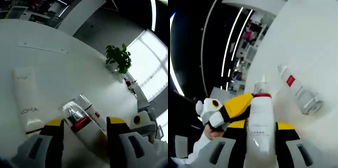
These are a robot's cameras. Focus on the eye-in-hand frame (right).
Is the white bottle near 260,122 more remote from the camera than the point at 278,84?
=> no
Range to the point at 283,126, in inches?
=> 3.1 inches or so.
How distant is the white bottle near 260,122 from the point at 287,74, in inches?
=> Looks like 3.4 inches.
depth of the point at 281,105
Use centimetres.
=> Estimated at 14.9 centimetres.
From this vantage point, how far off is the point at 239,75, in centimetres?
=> I'd estimate 299.9 centimetres.
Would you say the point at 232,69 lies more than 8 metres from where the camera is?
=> no
